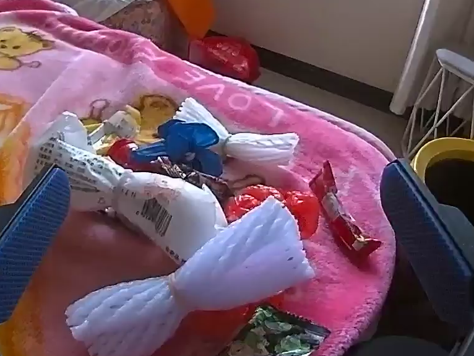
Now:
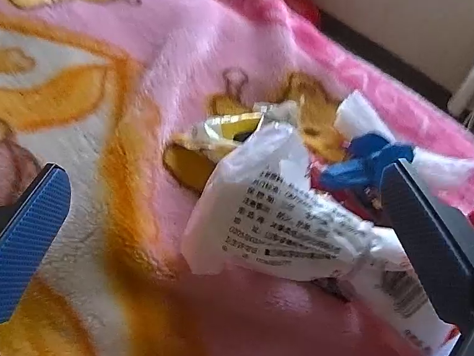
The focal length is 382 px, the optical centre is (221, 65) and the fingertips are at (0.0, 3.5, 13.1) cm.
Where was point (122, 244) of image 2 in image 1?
out of view
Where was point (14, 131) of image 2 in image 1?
out of view
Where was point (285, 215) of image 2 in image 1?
[58, 160]
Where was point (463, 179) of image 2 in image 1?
[291, 151]
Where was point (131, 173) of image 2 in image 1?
[5, 164]
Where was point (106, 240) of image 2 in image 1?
out of view
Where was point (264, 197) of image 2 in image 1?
[47, 151]
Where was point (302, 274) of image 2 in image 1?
[84, 205]
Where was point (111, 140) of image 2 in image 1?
out of view
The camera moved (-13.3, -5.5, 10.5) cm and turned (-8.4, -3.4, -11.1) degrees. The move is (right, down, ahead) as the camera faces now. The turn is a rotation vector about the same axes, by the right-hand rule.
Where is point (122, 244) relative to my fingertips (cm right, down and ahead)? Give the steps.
In image 1: out of view, so can't triangulate
Depth by eye ≈ 17.3 cm
Right of the camera ≈ -5.0 cm
Down from the camera ≈ 9.0 cm
Offset = (right, down, depth) - fingertips = (-5.0, 9.0, 17.3) - (0.0, 3.5, 13.1) = (-5.0, 5.5, 4.2) cm
Between the fingers? no
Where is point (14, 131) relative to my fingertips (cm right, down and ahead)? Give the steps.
In image 1: out of view, so can't triangulate
Depth by eye ≈ 21.6 cm
Right of the camera ≈ -13.2 cm
Down from the camera ≈ 4.2 cm
Offset = (right, down, depth) - fingertips = (-13.2, 4.2, 21.6) - (0.0, 3.5, 13.1) = (-13.2, 0.7, 8.5) cm
Between the fingers? no
